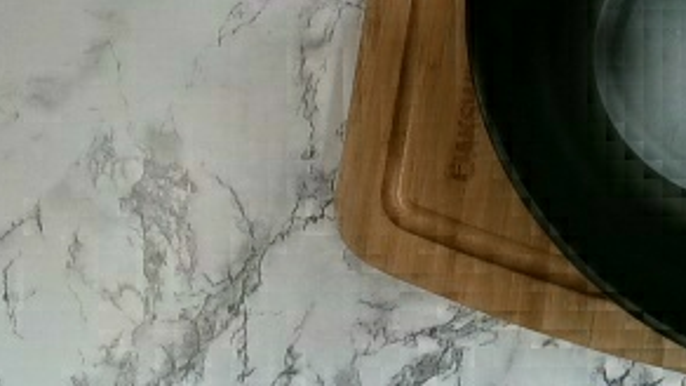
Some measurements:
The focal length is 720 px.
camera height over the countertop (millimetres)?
~255 mm
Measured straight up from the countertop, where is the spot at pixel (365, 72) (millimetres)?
~21 mm
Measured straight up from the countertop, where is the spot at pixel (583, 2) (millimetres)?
~25 mm
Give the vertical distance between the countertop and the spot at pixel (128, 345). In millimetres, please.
~0 mm
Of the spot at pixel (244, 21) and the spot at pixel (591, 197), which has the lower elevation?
the spot at pixel (244, 21)
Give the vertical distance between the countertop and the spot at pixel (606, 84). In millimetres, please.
~18 mm
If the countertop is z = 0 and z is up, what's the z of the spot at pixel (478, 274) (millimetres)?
~19 mm
